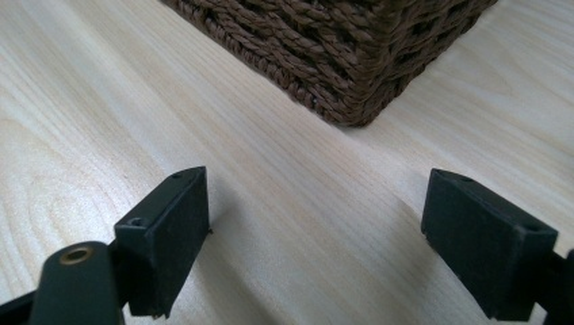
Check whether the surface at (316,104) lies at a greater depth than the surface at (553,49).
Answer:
no
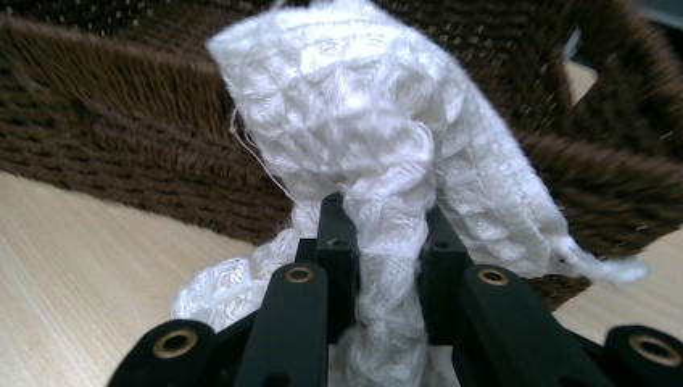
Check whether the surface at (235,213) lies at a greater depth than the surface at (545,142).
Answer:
yes
